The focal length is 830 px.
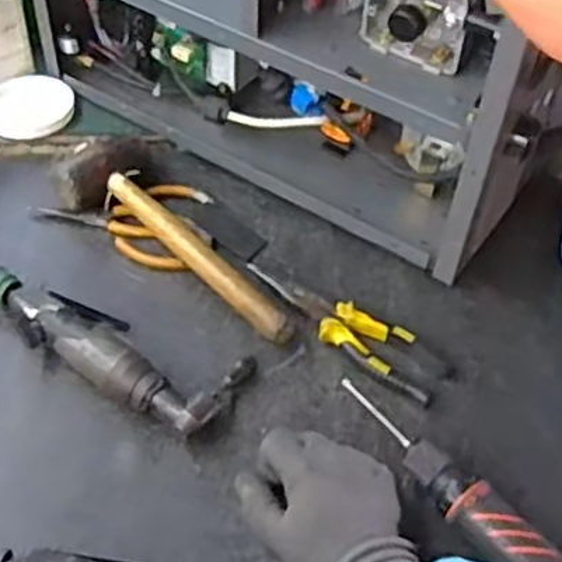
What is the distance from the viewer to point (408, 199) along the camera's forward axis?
845 millimetres

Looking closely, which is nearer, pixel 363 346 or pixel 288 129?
pixel 363 346

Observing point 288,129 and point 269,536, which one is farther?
point 288,129

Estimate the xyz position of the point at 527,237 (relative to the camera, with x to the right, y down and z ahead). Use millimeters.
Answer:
(241, -43, 824)

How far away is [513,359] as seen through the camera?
0.721 meters

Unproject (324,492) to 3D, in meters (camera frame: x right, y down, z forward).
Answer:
(0.030, 0.148, 0.585)

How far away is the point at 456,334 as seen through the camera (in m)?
0.736

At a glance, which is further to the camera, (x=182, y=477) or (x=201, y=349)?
(x=201, y=349)

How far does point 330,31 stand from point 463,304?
0.269 metres

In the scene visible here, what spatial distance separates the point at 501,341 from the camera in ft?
2.401

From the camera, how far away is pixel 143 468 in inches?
25.41

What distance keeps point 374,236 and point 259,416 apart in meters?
0.220

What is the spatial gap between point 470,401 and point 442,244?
14.0 cm

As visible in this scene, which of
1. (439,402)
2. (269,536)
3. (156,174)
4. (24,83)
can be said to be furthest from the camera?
(24,83)

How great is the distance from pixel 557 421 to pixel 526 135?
232 mm

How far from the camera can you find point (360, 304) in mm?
757

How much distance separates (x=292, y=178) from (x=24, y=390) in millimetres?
351

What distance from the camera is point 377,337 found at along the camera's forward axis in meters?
0.727

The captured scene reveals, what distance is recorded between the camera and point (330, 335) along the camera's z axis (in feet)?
2.376

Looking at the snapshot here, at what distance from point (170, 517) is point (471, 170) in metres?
0.354

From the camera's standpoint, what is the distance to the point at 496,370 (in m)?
0.712

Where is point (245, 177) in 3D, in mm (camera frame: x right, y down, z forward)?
(-37, -109, 868)

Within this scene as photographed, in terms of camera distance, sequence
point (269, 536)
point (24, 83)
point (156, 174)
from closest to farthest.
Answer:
1. point (269, 536)
2. point (156, 174)
3. point (24, 83)
